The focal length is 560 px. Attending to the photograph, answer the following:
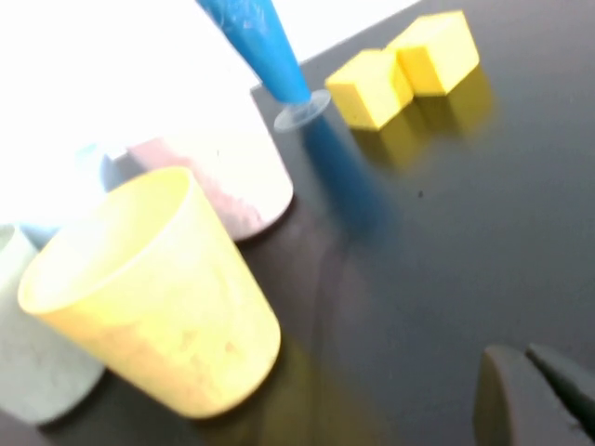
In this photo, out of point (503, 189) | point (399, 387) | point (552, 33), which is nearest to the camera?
point (399, 387)

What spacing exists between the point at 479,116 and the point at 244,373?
0.632 ft

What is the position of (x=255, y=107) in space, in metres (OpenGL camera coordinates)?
(-0.020, 0.071, -0.325)

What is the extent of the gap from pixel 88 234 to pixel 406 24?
14.65 inches

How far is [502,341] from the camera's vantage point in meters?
0.188

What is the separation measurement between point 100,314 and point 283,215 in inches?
6.58

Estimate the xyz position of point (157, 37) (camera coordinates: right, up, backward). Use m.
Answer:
(-0.064, 0.093, -0.274)

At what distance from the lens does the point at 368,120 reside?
14.69 inches

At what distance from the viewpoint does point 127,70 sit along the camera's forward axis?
0.280 metres

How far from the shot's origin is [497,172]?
0.262 metres

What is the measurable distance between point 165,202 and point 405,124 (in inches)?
6.83

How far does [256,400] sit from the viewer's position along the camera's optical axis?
8.93 inches

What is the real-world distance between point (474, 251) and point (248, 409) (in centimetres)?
11.1

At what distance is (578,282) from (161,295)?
0.141 m

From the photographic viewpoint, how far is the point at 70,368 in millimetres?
281

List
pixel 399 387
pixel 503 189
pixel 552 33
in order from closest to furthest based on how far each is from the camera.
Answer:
1. pixel 399 387
2. pixel 503 189
3. pixel 552 33

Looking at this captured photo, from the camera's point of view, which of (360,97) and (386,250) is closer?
(386,250)

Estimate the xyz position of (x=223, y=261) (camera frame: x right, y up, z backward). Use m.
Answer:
(-0.025, -0.012, -0.214)

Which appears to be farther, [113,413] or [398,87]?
[398,87]

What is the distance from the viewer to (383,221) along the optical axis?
0.280 m

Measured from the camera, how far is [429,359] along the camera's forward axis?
19.7 centimetres

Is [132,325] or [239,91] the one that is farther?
[239,91]

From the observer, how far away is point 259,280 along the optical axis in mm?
296
